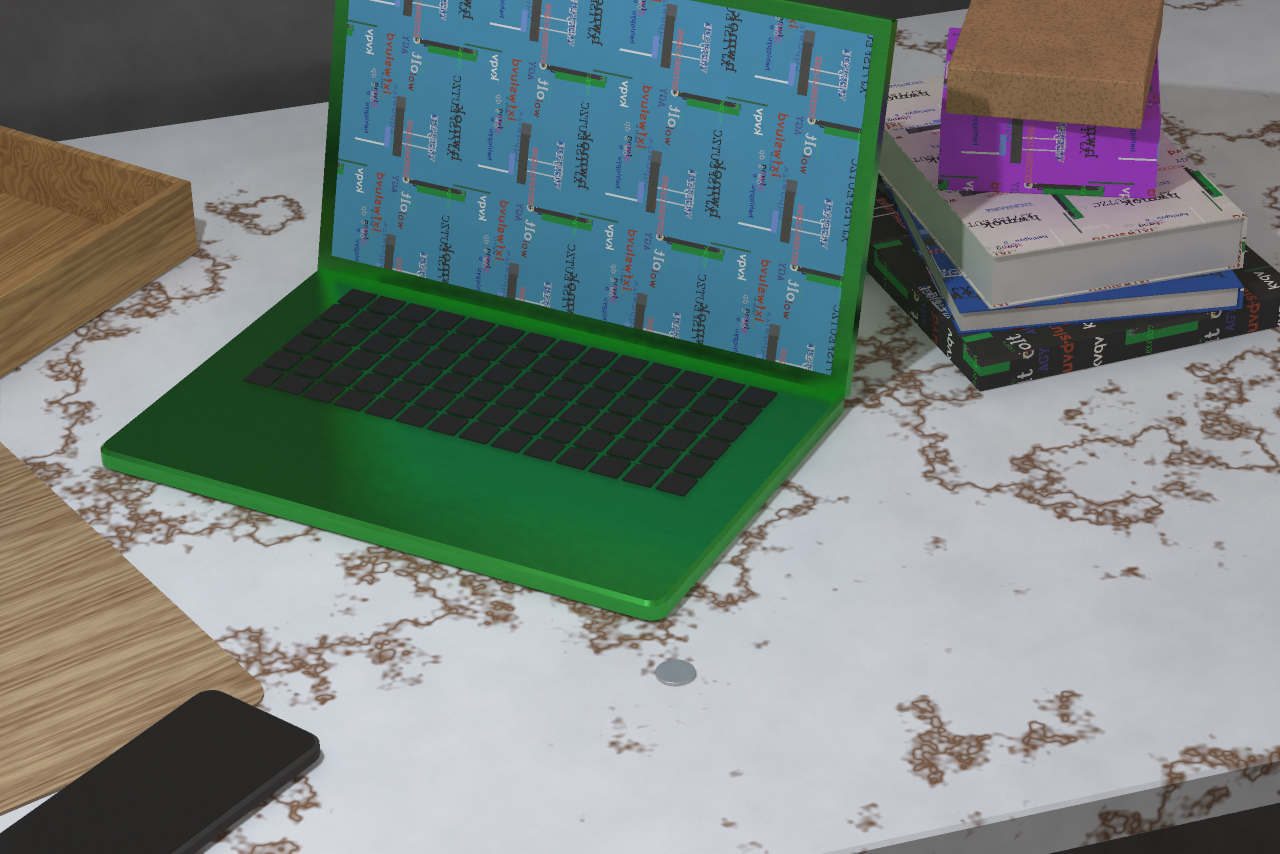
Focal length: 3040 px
How far is the coin @ (675, 672) from where the picture was taken (feet)?

I'd estimate 4.6 feet.

How far is the laptop @ (556, 290) from where the picture was taken (feet)?

5.5 feet, roughly.

Let me check the distance from the coin @ (675, 672) to the box @ (1056, 60). (Unit: feet)

Looks like 1.4 feet.

